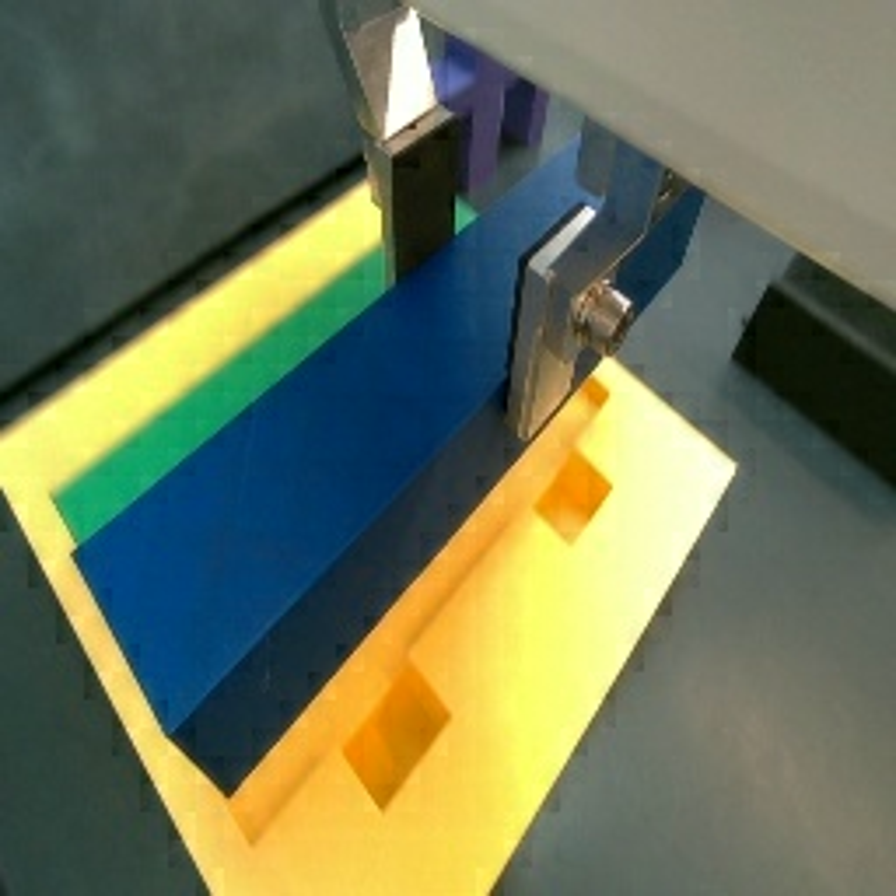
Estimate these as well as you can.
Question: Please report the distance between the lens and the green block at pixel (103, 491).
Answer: approximately 7.3 inches

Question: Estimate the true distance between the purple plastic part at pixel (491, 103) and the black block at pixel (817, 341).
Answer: approximately 9.3 inches

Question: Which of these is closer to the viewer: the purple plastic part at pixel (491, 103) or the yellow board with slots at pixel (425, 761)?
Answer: the yellow board with slots

